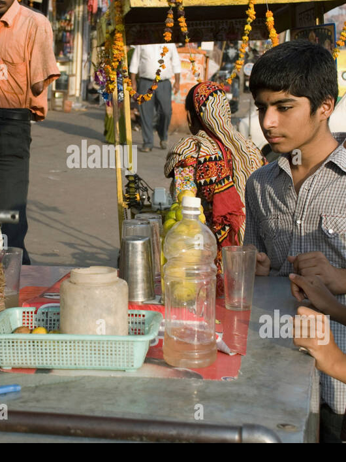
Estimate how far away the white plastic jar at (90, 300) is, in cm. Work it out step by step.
Opposite edges: (59, 300), (128, 300)
Real size: about 19.6 cm
Apparent size = 128 - 59 = 69 px
Focal length: about 780 px
Depth = focal length * real size / apparent size = 780 * 19.6 / 69 = 221.6 cm
